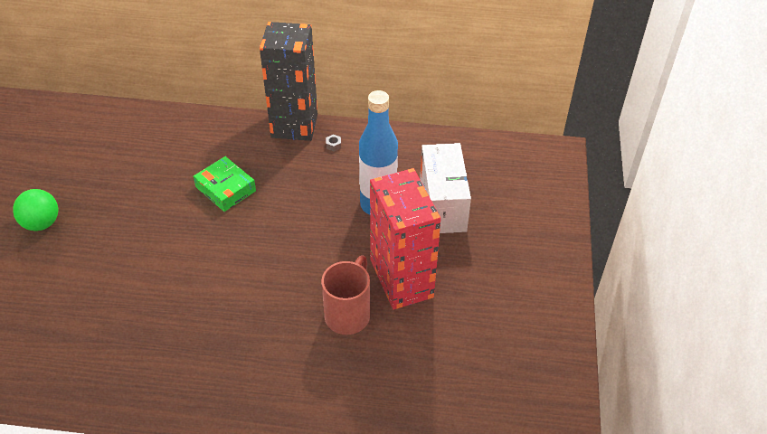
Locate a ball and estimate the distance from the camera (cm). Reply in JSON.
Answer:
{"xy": [35, 210], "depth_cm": 131.7}

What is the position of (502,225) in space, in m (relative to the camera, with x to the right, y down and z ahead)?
(0.194, 0.014, 1.377)

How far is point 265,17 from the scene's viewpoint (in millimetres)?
1766

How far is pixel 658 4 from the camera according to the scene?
90.44 inches

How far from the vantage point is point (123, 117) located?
1538mm

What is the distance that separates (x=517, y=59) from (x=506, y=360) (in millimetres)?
780

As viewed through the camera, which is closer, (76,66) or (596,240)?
(76,66)

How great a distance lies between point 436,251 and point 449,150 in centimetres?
24.0

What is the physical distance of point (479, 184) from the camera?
4.710 ft

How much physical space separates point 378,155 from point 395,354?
30.0 cm

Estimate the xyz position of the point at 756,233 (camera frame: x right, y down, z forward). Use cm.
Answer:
(41.7, 1.9, 94.6)

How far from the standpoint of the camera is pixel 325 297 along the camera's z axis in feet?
3.923

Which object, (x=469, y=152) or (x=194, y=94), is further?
(x=194, y=94)

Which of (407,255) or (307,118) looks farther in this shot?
(307,118)

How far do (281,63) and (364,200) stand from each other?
0.260m

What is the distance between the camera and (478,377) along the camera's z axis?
3.914 feet

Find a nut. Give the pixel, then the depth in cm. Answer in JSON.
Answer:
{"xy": [333, 140], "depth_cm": 149.7}

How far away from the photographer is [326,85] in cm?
188.6

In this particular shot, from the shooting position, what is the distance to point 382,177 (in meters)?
1.189
